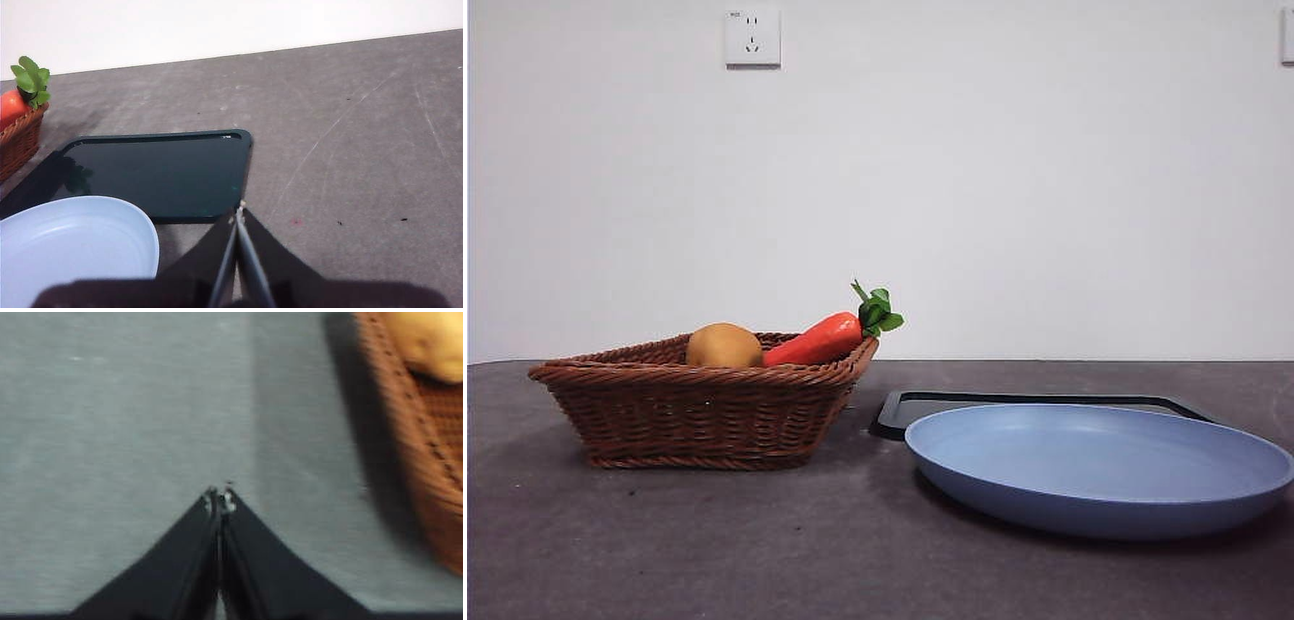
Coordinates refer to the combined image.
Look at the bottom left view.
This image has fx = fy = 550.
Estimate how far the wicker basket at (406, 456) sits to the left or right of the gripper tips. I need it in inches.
3.3 in right
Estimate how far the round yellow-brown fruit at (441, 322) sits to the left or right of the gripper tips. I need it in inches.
5.6 in right
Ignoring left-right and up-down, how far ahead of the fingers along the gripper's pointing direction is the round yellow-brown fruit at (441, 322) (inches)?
9.3 in
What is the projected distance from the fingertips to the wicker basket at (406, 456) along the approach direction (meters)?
0.111 m
